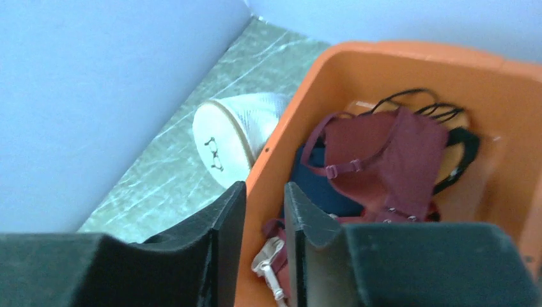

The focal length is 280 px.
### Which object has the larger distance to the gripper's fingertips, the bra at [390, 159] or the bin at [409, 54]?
bin

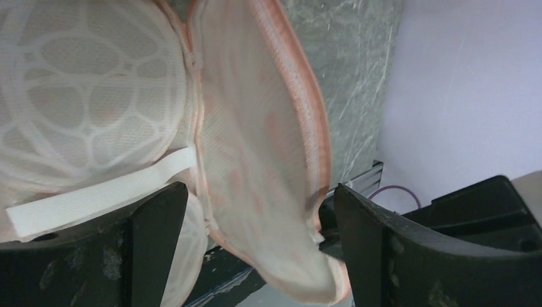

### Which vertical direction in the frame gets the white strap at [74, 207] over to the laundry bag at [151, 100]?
up

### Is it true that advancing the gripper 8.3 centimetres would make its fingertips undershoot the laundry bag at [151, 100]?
Yes.

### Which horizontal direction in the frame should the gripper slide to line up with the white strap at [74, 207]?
left

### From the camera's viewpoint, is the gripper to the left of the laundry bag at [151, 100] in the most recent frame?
No.

